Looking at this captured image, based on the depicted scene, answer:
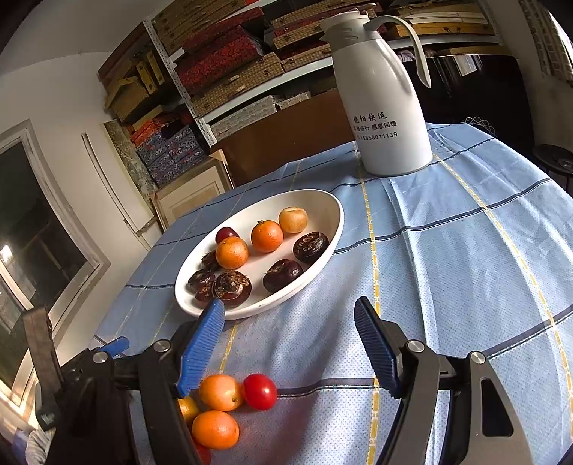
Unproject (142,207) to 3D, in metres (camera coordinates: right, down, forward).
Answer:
(-1.008, -0.181, 1.388)

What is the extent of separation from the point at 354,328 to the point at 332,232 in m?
0.123

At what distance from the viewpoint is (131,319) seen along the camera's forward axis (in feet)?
1.161

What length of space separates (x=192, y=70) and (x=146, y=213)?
3.277 ft

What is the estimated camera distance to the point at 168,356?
68 mm

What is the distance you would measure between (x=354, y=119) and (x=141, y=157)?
1.616 meters

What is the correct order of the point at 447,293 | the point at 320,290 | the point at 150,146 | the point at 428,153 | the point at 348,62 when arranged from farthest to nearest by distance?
the point at 150,146
the point at 428,153
the point at 348,62
the point at 320,290
the point at 447,293

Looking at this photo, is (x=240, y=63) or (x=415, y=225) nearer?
(x=415, y=225)

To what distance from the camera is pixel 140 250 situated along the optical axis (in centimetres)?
131.7

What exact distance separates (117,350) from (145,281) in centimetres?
27.2

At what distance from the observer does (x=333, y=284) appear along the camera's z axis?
22.9 cm

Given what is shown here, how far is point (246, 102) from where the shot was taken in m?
1.124

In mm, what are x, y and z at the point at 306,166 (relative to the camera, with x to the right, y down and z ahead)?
(51, -169, 571)

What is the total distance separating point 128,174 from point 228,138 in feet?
2.601

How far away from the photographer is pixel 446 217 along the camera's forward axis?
0.735 ft

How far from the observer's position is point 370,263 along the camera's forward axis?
0.751ft

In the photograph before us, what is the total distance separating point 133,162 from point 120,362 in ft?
5.708

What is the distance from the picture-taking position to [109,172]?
1.148 m

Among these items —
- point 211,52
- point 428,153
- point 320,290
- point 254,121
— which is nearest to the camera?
point 320,290

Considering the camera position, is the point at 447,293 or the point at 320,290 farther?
the point at 320,290

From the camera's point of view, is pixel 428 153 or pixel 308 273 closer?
pixel 308 273

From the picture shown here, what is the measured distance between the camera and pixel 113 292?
3.470 feet

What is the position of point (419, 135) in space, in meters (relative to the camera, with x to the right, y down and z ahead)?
(0.217, -0.162, 0.310)
